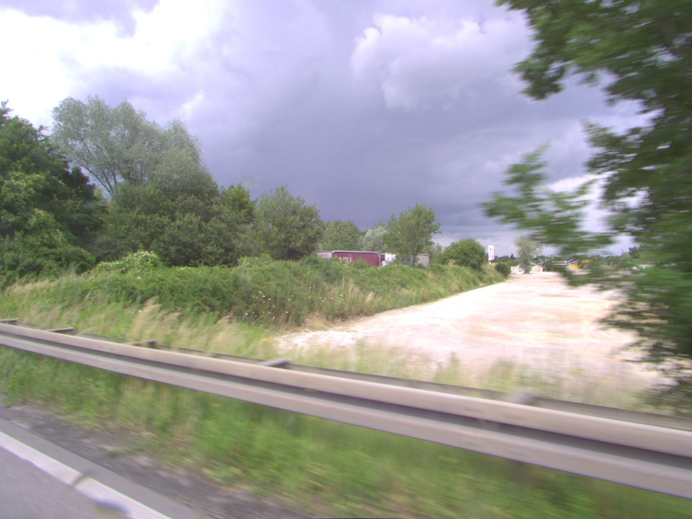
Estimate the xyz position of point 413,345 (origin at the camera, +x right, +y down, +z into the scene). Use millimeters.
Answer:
(2877, 3524, 17919)

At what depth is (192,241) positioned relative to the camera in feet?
96.4

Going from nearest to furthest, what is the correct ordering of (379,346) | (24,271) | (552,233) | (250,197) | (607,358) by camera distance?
1. (552,233)
2. (607,358)
3. (379,346)
4. (24,271)
5. (250,197)

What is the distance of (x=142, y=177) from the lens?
113ft

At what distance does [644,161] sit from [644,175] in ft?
0.71

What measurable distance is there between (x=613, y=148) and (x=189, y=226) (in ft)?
91.2

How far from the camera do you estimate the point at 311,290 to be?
26.5 meters

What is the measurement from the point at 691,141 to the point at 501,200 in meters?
2.07

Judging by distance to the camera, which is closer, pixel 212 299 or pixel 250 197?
pixel 212 299

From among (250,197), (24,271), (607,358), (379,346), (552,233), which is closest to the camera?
(552,233)

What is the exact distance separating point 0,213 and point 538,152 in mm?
26537

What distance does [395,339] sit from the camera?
65.4 feet

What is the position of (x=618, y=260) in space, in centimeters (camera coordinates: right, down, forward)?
(239, 1, 368)

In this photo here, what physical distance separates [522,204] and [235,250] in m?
30.6

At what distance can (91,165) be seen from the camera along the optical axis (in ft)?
99.0

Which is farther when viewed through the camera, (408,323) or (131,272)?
(408,323)

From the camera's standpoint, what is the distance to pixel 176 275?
19.1 m

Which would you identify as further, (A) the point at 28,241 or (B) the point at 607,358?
(A) the point at 28,241

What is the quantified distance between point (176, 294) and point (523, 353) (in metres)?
14.0

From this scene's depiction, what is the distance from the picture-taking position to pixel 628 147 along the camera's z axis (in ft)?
15.5

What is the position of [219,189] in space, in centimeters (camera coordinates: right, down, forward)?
(-1019, -538, 3441)

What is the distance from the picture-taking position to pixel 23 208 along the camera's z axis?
75.3 ft

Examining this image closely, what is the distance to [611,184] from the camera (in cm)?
635
